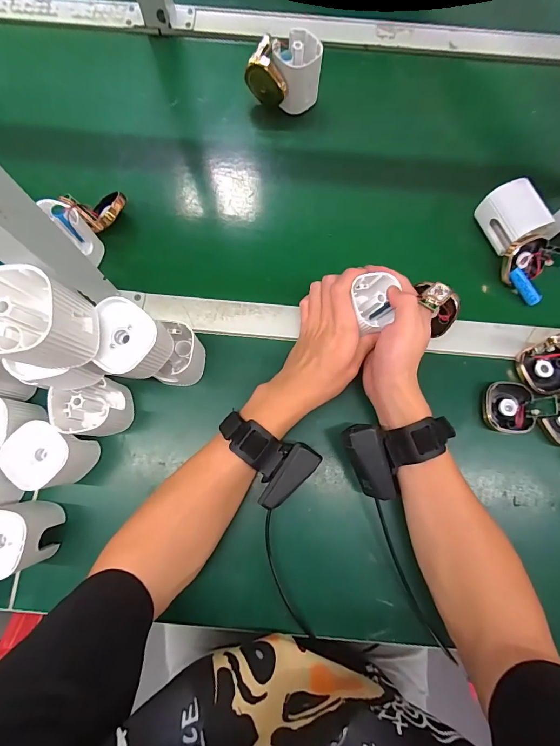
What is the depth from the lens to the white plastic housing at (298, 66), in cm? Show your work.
Opposite edges: (297, 27), (297, 115)
Actual span across the view ≈ 11.1 cm
Span in the image = 115 - 27 = 88 px
Focal length ≈ 360 px
Depth = focal length × actual span / span in the image = 360 × 11.1 / 88 = 45.4 cm
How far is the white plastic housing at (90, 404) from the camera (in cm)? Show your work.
Opposite edges: (48, 418), (133, 401)
Actual span across the view ≈ 8.6 cm
Span in the image = √((133 - 48)² + (418 - 401)²) = 87 px
Depth = focal length × actual span / span in the image = 360 × 8.6 / 87 = 35.6 cm
